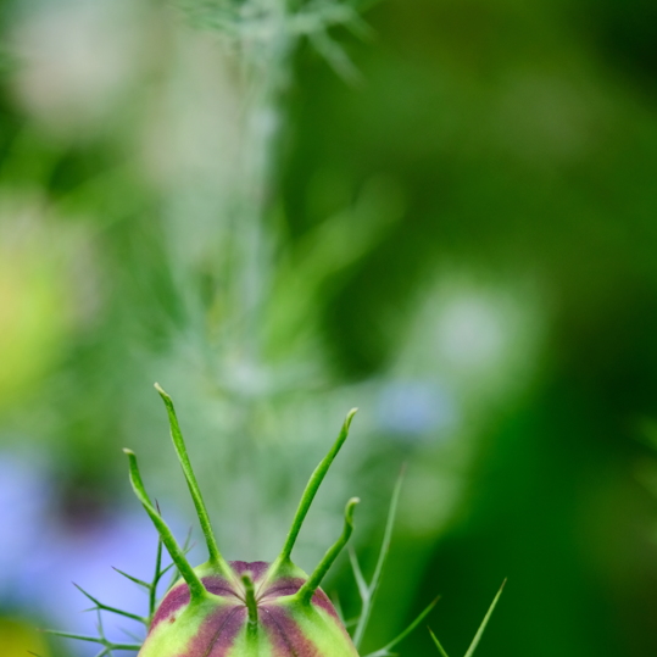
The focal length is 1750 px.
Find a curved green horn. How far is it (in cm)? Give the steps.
Location: (190, 479)
Edge pixels: (157, 383), (220, 566)
Size in the image = sqrt((220 - 157)^2 + (566 - 383)^2) = 194 px
Real size ≈ 1.9 cm
Depth = focal length * real size / size in the image = 1750 * 1.9 / 194 = 17.1 cm
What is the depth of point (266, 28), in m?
0.27
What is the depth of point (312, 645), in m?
0.18
